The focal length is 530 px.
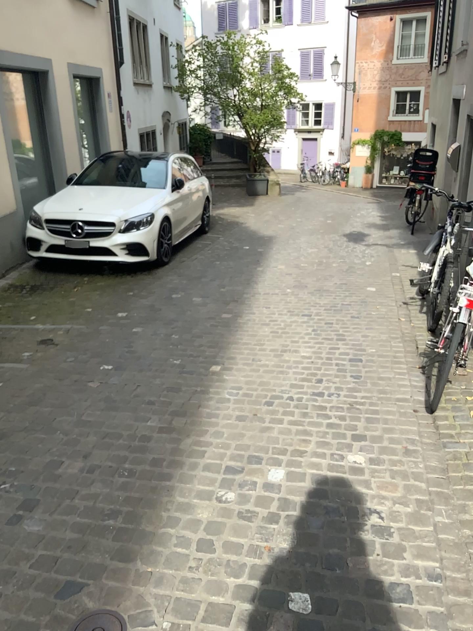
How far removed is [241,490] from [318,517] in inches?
14.8

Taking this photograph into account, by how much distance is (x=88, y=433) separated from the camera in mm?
2947

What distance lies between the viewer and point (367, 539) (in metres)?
2.13

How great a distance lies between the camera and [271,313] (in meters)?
4.85

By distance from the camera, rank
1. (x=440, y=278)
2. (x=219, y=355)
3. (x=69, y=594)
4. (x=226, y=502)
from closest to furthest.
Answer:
(x=69, y=594) → (x=226, y=502) → (x=219, y=355) → (x=440, y=278)

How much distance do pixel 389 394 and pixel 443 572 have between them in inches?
57.4

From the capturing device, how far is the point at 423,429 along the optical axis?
2949 millimetres

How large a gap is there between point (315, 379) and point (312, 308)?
4.76 ft

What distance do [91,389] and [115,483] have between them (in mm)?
1095

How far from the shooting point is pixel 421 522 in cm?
222

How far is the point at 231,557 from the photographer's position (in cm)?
205

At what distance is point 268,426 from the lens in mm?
3002

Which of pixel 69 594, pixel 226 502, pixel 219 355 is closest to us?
pixel 69 594

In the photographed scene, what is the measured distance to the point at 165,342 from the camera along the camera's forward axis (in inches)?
169

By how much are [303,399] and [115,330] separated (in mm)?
1961

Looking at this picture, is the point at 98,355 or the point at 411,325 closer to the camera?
the point at 98,355

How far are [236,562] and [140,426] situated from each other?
1.17 meters

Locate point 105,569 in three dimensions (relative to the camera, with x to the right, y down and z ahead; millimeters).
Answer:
(-490, 985, 1999)

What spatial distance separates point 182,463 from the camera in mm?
2660

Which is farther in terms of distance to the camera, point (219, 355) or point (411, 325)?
point (411, 325)

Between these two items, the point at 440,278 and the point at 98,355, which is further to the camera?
the point at 440,278

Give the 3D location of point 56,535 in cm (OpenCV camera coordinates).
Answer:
(-73, 93, 217)

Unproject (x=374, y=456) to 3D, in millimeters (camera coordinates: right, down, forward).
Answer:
(708, 751, 2695)
